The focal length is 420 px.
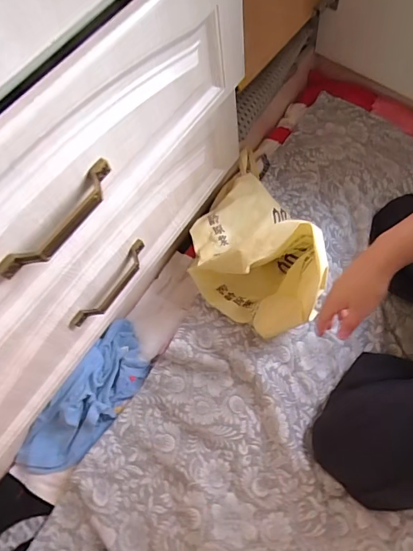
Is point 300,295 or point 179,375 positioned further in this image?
point 179,375

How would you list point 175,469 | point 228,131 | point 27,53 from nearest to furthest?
1. point 27,53
2. point 175,469
3. point 228,131

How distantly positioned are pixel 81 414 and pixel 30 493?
14.0cm

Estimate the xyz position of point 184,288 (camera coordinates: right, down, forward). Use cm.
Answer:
(-3.9, 2.5, 85.2)

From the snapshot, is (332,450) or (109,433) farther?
(109,433)

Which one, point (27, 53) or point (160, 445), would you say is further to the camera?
point (160, 445)

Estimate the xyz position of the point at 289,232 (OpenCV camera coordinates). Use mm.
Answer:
(130, -66, 626)

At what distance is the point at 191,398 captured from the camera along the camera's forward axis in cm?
74.8

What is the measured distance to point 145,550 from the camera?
0.682 meters

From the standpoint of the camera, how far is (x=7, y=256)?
43.2cm

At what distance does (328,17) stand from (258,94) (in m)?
0.232

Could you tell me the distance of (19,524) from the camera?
0.720 metres

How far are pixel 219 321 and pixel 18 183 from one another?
18.02 inches

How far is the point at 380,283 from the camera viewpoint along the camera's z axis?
0.489 m

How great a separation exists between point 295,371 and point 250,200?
341mm

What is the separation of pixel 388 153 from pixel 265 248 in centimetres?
50.7

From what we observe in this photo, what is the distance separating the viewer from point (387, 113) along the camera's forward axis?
960 mm

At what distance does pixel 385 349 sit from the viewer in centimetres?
75.9

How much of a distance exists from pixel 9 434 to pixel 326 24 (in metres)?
0.982

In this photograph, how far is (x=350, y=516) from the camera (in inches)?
25.99

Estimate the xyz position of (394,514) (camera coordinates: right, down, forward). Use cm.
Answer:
(29.9, 37.5, 65.3)

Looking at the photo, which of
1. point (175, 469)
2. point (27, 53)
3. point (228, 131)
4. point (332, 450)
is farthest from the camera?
point (228, 131)

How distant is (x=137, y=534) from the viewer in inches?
27.12
